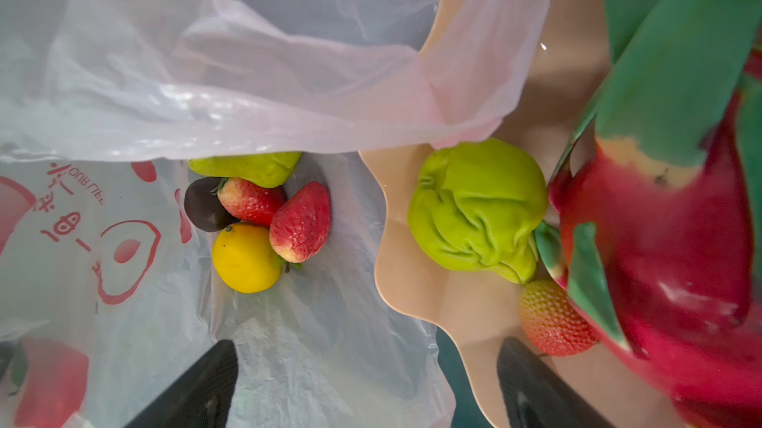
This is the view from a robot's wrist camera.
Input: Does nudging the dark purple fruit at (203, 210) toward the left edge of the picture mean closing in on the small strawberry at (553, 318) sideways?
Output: no
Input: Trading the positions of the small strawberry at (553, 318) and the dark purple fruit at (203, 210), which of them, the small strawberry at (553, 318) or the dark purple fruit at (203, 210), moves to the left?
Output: the small strawberry
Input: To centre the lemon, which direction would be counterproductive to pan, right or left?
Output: right
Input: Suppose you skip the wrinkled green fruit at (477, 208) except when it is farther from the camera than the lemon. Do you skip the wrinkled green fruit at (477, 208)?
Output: yes
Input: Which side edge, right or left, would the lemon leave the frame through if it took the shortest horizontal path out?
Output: left
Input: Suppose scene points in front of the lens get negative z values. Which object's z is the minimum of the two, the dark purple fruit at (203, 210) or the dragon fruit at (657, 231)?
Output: the dark purple fruit
